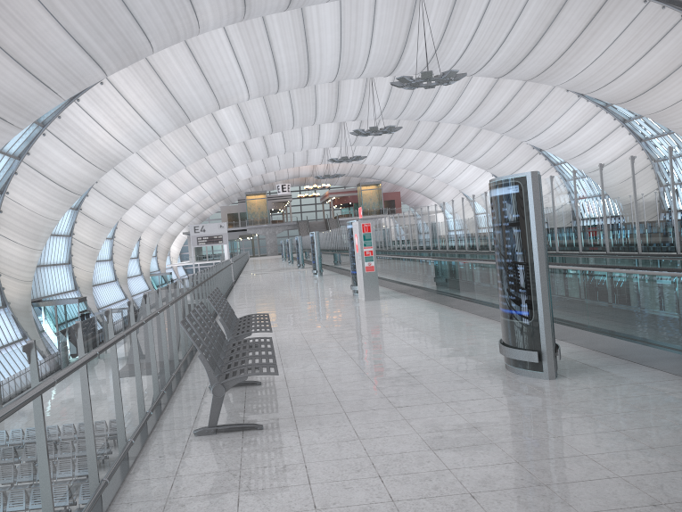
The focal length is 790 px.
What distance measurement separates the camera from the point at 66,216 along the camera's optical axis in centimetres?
5925

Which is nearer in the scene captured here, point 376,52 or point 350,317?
point 350,317

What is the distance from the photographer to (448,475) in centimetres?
463

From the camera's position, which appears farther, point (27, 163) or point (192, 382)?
point (27, 163)

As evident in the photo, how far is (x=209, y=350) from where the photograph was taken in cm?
644

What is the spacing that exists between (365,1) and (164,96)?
12.5 metres

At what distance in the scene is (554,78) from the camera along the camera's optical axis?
51471 millimetres

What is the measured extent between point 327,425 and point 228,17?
28380mm

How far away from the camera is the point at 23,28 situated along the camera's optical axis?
25.9m

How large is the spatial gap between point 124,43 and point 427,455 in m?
27.5

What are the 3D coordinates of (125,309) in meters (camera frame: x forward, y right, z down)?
(6.26, -1.73, 0.43)

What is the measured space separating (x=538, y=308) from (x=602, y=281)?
1641 mm

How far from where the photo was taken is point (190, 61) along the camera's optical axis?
141ft

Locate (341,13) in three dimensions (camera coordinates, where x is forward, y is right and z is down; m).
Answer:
(42.74, -0.01, -13.14)

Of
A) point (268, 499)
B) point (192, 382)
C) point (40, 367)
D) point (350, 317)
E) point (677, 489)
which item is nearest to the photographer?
point (40, 367)

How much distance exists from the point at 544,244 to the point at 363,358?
3.00 m

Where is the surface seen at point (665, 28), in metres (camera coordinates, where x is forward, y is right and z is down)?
(45.23, 18.25, -12.84)

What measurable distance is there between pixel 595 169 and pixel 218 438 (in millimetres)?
8088

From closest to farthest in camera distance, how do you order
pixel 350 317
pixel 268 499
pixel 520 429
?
pixel 268 499 → pixel 520 429 → pixel 350 317

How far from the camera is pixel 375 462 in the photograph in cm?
501

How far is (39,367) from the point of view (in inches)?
147

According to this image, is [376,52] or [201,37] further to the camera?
[376,52]

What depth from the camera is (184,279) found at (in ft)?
37.0
